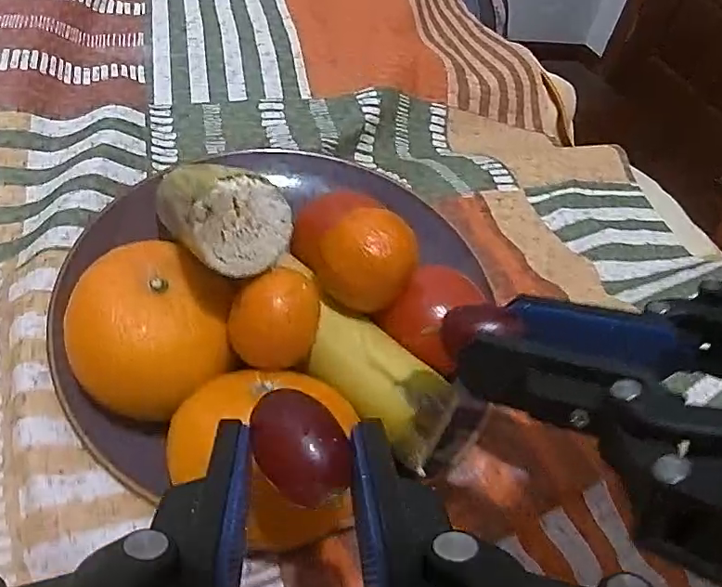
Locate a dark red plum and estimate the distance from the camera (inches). (300, 444), 4 in
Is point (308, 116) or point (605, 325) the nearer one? point (605, 325)
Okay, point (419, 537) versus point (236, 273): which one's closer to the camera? point (419, 537)
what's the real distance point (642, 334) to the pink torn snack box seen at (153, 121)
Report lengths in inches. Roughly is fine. not in this picture
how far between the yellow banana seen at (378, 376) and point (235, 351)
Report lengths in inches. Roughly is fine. 2
